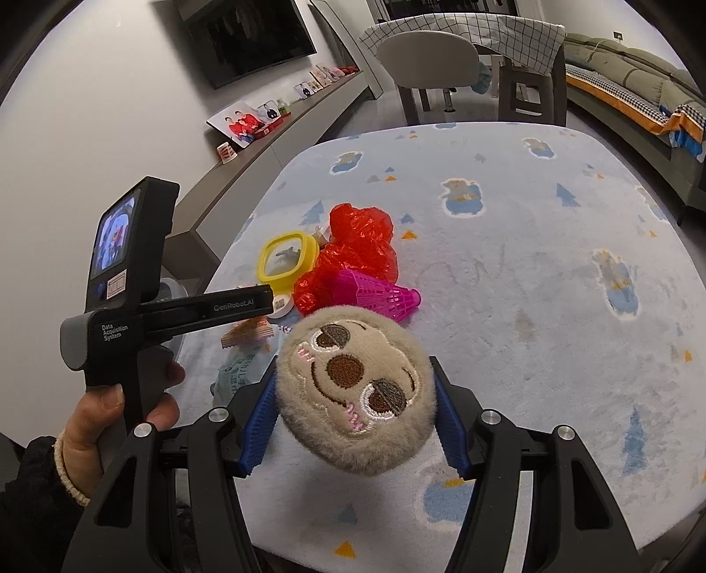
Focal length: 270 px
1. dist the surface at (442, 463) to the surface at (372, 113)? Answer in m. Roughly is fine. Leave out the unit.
2.62
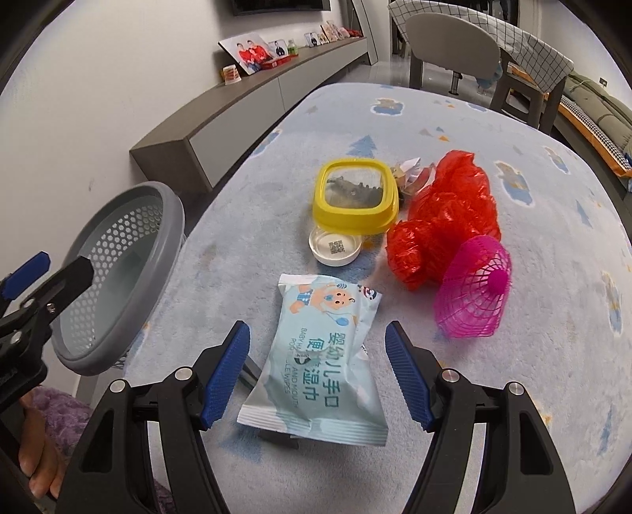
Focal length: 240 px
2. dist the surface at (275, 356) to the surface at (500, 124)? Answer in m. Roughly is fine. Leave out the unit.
0.53
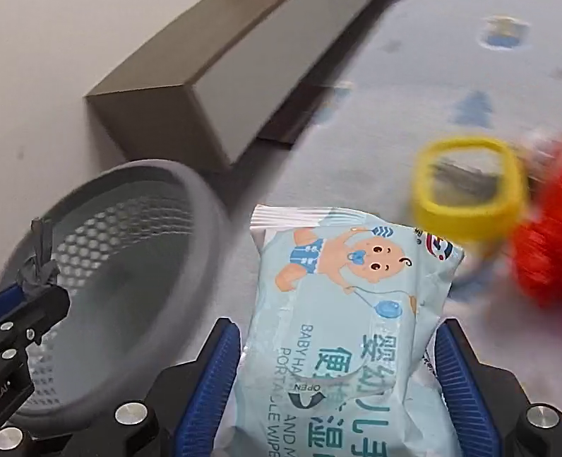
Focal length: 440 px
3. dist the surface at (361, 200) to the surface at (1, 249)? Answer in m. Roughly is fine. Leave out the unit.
0.76
